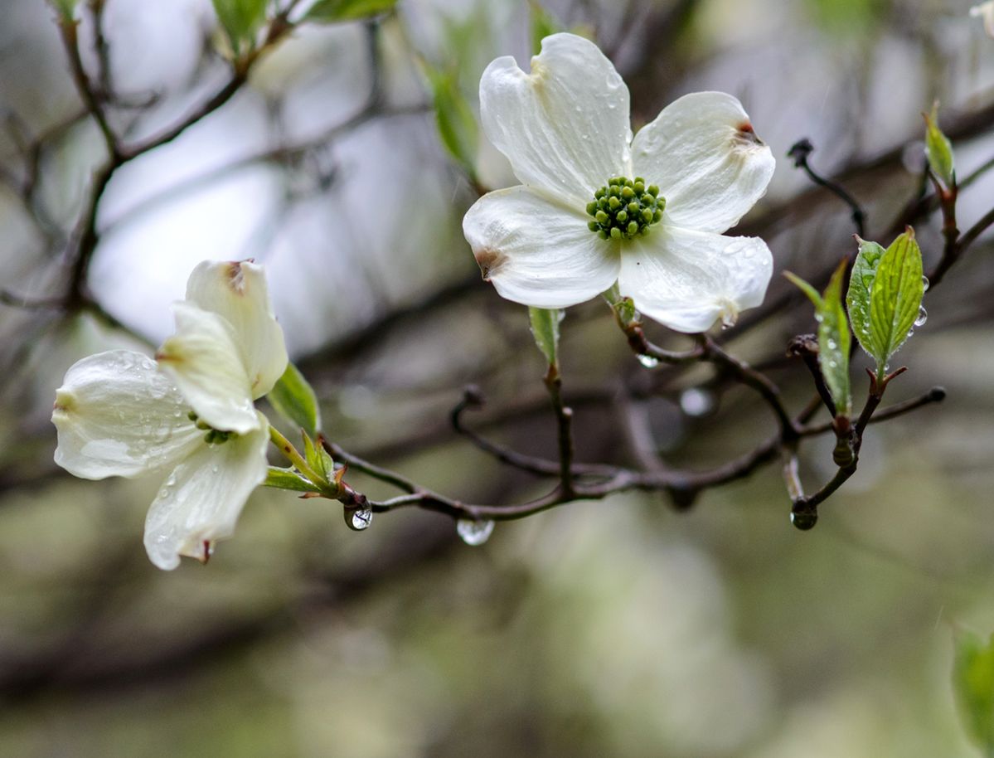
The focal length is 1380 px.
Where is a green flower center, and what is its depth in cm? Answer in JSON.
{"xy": [625, 208], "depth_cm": 27.7}
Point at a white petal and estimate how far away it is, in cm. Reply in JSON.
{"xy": [560, 118], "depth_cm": 27.8}
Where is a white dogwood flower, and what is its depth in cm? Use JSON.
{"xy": [618, 192], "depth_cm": 28.0}
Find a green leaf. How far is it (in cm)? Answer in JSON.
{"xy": [836, 342], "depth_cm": 22.8}
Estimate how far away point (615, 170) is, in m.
0.284
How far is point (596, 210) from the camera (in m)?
0.277
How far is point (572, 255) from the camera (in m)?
0.272
